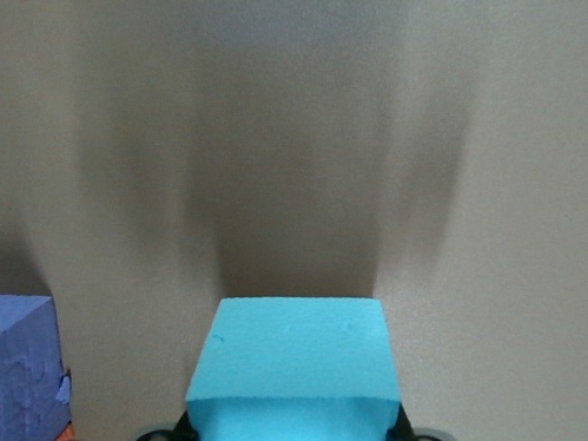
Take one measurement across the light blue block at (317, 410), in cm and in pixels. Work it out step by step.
Physical span ≈ 5.6 cm
Edges: (187, 410), (397, 410)
Apparent span = 397 − 187 = 210 px
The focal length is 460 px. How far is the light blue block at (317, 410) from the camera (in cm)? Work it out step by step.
Depth = focal length × physical span / apparent span = 460 × 5.6 / 210 = 12.3 cm
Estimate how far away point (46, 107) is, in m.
0.169
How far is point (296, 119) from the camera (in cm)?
17.0
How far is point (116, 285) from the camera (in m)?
0.190
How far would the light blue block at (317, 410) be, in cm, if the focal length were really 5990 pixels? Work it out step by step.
Depth = focal length × physical span / apparent span = 5990 × 5.6 / 210 = 159.7 cm
